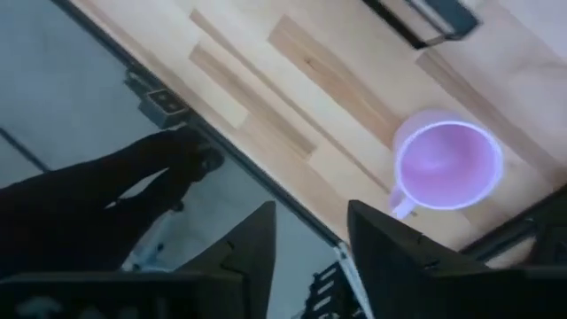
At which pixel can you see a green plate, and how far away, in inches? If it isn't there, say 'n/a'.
n/a
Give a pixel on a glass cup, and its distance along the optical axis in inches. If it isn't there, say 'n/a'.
n/a
